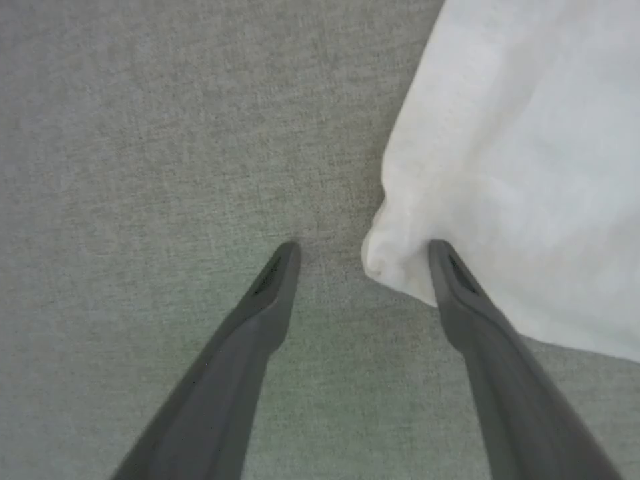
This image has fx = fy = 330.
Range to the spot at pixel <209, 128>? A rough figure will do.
11 cm.
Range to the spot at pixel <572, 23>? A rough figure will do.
7 cm.
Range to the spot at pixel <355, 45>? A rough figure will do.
9 cm.
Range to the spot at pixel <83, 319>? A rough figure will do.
13 cm.
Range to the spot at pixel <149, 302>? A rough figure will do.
12 cm.
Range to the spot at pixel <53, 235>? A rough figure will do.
13 cm.
